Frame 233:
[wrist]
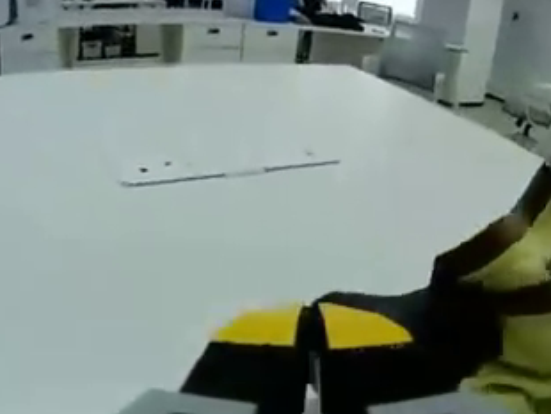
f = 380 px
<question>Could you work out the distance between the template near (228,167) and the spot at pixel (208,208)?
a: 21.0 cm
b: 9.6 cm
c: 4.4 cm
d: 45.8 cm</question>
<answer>b</answer>
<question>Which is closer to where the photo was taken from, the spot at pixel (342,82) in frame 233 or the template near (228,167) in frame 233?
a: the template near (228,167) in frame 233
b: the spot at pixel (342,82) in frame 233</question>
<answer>a</answer>
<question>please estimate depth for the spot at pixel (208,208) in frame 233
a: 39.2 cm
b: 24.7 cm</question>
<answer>a</answer>
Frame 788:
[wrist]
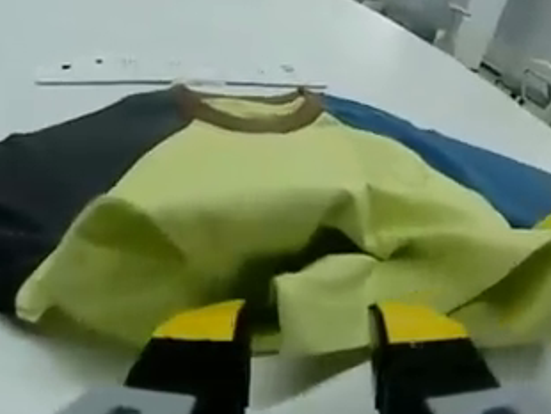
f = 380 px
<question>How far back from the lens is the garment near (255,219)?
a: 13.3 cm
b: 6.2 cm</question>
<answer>a</answer>
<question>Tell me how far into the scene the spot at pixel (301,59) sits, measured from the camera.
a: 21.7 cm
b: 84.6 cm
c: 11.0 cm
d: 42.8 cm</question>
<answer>d</answer>
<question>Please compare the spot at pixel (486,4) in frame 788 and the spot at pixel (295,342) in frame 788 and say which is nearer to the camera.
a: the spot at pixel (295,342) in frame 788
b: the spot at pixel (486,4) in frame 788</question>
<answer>a</answer>
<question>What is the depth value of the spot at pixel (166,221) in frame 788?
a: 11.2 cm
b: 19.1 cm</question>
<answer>a</answer>
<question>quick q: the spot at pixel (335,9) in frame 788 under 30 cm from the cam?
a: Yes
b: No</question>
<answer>b</answer>
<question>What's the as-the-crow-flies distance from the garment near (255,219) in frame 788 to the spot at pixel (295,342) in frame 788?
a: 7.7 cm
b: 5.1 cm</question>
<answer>b</answer>
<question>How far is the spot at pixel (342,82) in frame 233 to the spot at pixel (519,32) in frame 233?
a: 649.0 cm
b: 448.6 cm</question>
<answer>b</answer>
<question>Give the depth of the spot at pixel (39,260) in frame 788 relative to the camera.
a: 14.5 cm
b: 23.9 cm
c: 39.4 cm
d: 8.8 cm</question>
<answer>a</answer>
